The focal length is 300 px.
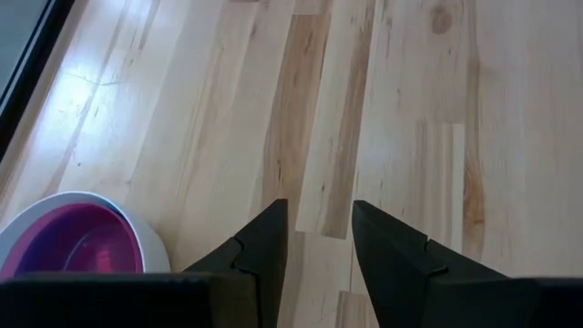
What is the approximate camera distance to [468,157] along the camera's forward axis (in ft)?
0.803

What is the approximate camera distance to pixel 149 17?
1.210 feet

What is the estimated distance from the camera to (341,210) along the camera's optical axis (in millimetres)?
252

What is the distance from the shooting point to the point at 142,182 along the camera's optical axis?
0.978 ft

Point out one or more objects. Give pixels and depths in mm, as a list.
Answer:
- purple bowl (78, 246): 279 mm

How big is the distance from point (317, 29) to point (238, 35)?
0.090 meters

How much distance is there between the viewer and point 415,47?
284mm

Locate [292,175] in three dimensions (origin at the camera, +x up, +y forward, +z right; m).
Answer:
(-0.008, 0.269, -0.001)

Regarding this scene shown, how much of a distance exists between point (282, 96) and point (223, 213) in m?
0.128

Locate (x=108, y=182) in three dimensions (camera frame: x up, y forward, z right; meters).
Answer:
(-0.017, 0.306, -0.194)

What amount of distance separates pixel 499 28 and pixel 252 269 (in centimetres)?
32.9

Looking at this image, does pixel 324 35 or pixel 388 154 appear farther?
pixel 324 35

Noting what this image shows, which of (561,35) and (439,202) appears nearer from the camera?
(439,202)

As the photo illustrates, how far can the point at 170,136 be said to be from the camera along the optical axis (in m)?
0.308

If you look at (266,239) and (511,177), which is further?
(511,177)

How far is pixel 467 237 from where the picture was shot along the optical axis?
22.7cm

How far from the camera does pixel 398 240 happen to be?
73 millimetres

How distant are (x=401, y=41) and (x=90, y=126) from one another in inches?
13.78
